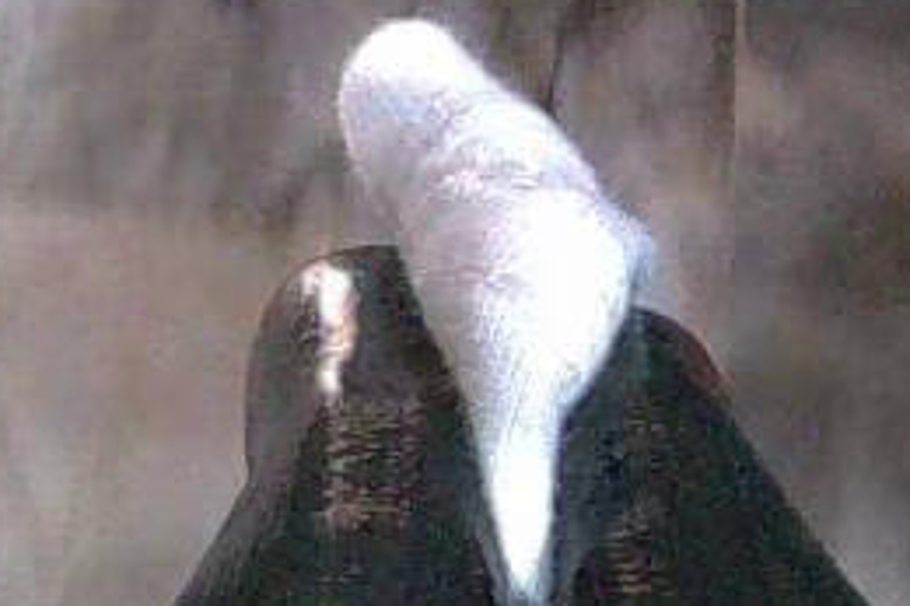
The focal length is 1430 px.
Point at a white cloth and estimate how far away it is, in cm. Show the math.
Location: (481, 229)
Edges: (429, 323), (644, 239)
Size in the image = √((644 − 429)² + (323 − 239)²) = 231 px
Actual size ≈ 1.2 cm
Depth = focal length × actual size ÷ size in the image = 1430 × 1.2 ÷ 231 = 7.4 cm
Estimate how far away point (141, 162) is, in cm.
114.8
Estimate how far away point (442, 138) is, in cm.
8.0
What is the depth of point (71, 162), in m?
1.151
